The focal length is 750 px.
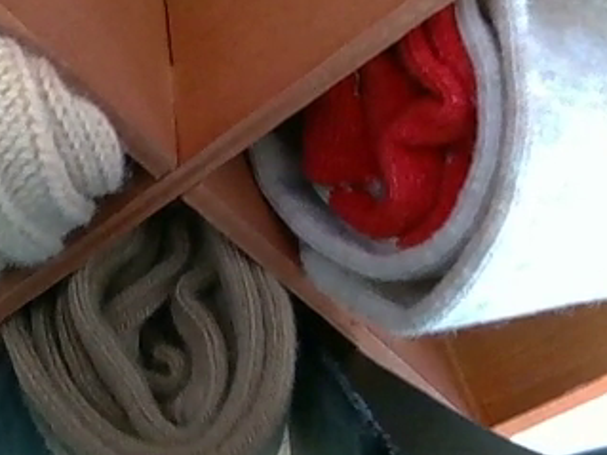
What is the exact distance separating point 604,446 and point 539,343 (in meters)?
0.138

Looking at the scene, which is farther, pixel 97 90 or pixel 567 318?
pixel 567 318

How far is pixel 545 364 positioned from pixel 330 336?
0.141 feet

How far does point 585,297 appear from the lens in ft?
0.338

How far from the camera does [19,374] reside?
102 mm

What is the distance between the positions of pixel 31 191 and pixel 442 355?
0.296 ft

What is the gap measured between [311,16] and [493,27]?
2.0cm

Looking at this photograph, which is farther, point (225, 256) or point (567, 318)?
point (567, 318)

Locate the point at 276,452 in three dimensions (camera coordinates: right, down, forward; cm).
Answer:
(-0.4, 3.3, 11.1)

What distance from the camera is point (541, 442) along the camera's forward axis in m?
0.246

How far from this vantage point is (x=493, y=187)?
0.262 ft

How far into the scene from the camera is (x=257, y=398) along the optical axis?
0.344ft

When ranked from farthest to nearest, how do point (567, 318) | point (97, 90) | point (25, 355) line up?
point (567, 318)
point (25, 355)
point (97, 90)

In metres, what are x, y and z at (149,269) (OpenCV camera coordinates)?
(-0.023, 0.006, 0.108)

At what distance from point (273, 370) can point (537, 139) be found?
0.048m

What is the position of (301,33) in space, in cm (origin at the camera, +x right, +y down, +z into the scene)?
(0.0, -2.2, 8.6)

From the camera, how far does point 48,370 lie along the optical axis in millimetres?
101

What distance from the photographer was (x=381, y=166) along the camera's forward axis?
8.9 cm

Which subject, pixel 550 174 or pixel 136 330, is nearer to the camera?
pixel 550 174

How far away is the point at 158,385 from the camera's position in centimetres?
10.7

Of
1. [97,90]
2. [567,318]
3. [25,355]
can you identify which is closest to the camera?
[97,90]

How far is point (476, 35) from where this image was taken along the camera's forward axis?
0.081 meters

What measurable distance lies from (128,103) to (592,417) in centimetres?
20.6
